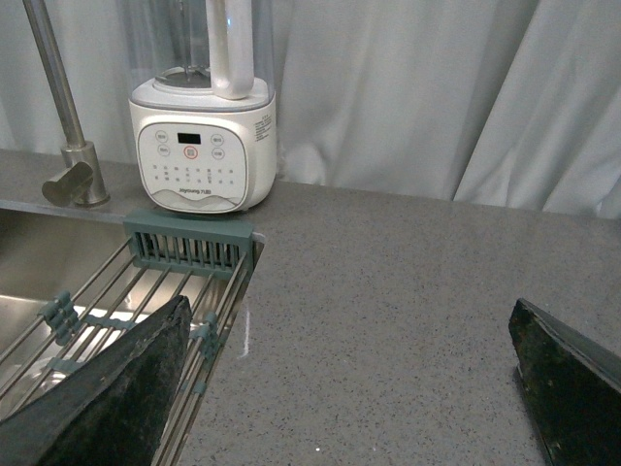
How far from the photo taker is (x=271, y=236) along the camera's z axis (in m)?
0.568

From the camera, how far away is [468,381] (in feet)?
1.236

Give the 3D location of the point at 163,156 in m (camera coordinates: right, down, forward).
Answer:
(-0.197, -0.110, 0.518)

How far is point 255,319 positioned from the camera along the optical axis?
1.403 feet

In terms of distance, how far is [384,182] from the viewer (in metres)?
0.699

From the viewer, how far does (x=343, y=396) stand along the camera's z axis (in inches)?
13.97

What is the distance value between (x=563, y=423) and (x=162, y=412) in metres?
0.086

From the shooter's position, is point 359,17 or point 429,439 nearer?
point 429,439

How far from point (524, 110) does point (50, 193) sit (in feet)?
2.351

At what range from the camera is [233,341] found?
15.80 inches

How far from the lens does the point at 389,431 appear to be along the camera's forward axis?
1.080 ft

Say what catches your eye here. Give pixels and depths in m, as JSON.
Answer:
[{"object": "white blender", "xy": [203, 147], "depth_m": 0.510}]

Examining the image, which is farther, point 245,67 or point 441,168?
point 441,168

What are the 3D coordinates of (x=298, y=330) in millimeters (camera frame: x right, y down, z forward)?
(-13, 99, 418)

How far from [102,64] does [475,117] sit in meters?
0.634

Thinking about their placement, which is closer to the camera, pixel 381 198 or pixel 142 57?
pixel 142 57

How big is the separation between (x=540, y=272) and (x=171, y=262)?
0.547 m

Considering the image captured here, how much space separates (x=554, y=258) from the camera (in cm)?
56.7
